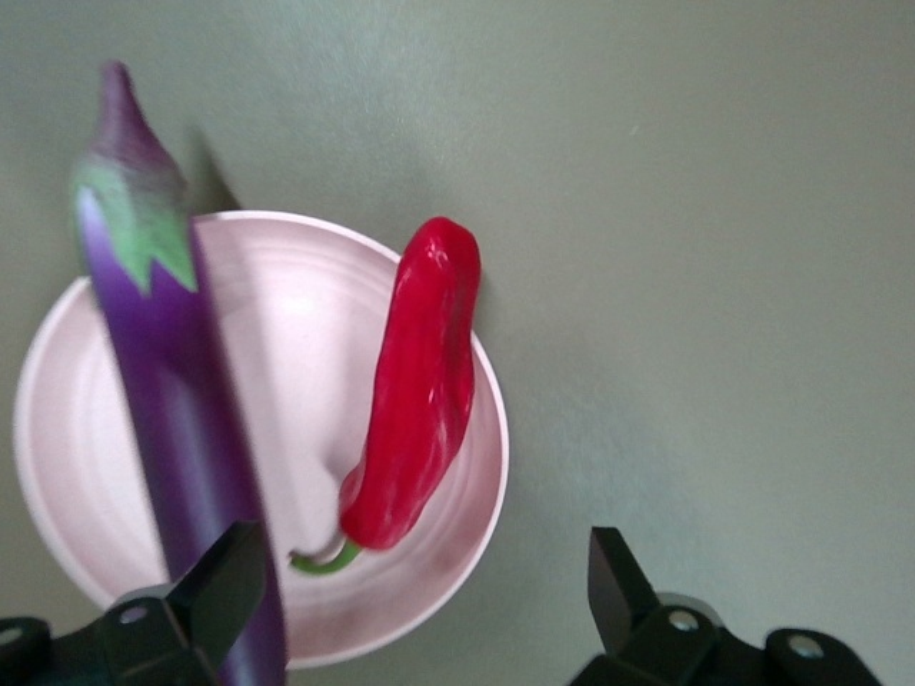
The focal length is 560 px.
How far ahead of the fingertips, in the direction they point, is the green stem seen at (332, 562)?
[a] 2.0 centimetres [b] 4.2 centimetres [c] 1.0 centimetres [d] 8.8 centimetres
d

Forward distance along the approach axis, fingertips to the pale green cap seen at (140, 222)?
1.7 centimetres

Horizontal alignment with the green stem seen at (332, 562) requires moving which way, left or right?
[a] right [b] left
b

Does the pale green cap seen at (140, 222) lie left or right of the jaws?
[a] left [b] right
a

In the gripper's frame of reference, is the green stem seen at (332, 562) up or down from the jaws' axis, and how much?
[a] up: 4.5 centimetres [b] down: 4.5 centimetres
b

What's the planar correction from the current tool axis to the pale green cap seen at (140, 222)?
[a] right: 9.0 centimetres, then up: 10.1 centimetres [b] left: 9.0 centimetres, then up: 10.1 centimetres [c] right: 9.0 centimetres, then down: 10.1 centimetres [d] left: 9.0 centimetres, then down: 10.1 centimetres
b

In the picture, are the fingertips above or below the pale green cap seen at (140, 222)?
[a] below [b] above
a

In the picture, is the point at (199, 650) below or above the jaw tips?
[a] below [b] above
a

